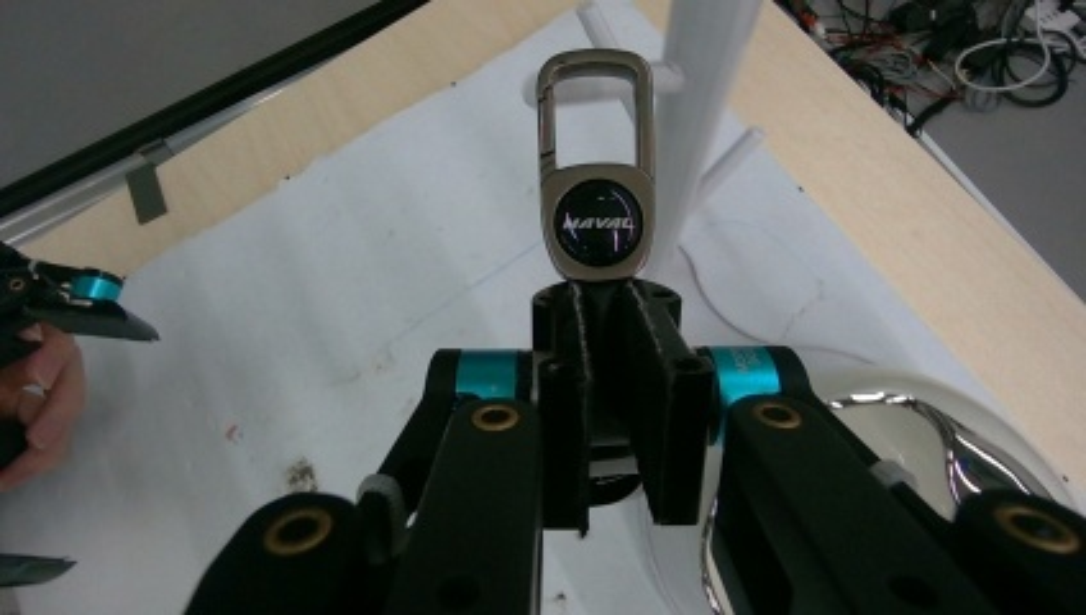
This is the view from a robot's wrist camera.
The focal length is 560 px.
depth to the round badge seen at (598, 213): 12.2 cm
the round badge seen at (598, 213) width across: 1.9 cm
